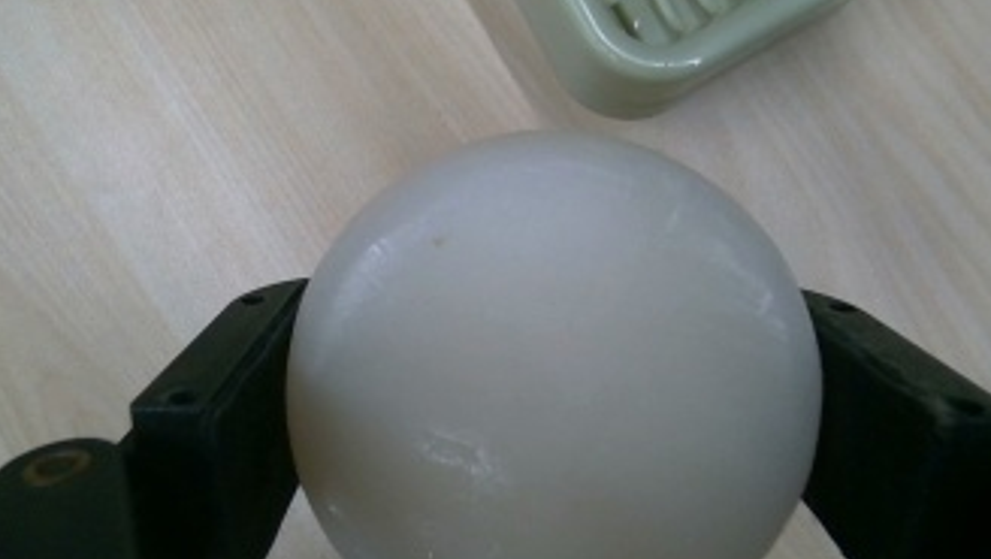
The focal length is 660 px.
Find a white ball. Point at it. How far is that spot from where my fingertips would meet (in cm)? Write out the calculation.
Where the fingertips would meet: at (522, 309), depth: about 11.2 cm
White ball: at (554, 358), depth: about 7.1 cm
Ahead = object depth - fingertip depth = 7.1 - 11.2 = -4.1 cm
Right of the fingertips: about 0.0 cm
Down from the fingertips: about 0.3 cm
Distance = sqrt(ahead^2 + right^2 + down^2) = sqrt((-4.1)^2 + 0.0^2 + 0.3^2) = 4.1 cm
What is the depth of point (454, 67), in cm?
17.1
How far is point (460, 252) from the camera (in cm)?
7.2
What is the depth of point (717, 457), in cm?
7.3
